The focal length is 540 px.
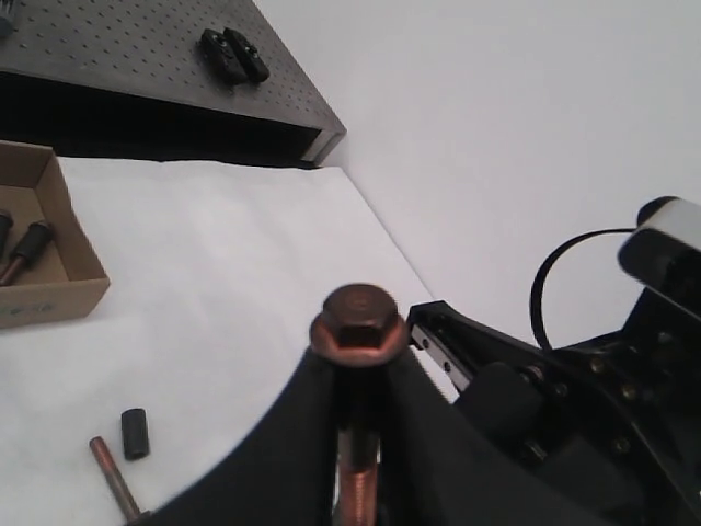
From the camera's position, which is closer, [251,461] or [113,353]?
[251,461]

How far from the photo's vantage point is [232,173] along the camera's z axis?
0.74 meters

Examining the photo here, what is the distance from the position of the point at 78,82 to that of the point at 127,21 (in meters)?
0.18

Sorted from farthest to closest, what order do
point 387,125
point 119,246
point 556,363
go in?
point 387,125 > point 119,246 > point 556,363

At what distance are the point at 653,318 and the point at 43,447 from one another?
0.39 metres

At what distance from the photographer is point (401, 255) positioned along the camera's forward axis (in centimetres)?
90.9

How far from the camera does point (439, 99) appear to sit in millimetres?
839

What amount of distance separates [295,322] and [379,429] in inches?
20.87

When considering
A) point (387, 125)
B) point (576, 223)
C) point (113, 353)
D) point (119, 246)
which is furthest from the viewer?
point (387, 125)

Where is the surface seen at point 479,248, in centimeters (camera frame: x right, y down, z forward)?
(19.6, 1.3, 82.7)

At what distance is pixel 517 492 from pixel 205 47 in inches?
31.73

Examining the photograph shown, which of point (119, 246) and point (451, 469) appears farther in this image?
point (119, 246)

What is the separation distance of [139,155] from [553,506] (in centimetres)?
66.8

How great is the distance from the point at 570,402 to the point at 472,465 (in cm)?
13.4

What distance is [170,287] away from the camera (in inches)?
21.36

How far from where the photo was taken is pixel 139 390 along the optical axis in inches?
17.81

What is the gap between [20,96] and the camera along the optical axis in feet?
1.74

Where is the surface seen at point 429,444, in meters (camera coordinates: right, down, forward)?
(0.011, 0.029, 0.077)

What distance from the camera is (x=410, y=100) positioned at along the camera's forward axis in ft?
2.85

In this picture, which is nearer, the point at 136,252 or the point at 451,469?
the point at 451,469

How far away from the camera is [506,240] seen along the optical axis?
0.80m

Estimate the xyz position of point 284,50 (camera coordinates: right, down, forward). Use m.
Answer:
(-0.123, -0.346, 0.994)

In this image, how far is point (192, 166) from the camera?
0.69m
